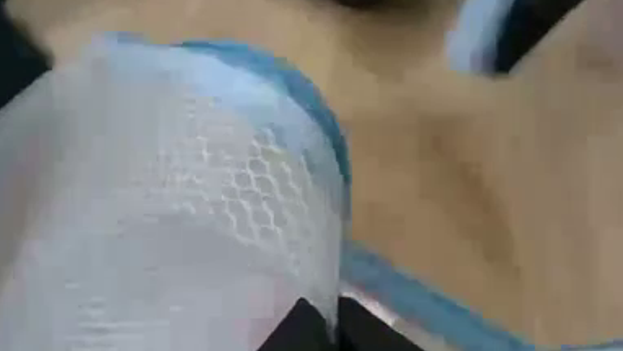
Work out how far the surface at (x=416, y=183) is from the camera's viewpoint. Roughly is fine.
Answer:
26 centimetres
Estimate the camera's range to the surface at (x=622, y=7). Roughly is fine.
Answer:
43 centimetres
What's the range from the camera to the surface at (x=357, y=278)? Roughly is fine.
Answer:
22 centimetres
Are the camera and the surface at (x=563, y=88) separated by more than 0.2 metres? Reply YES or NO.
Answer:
YES
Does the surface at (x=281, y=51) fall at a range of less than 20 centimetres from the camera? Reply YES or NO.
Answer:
NO
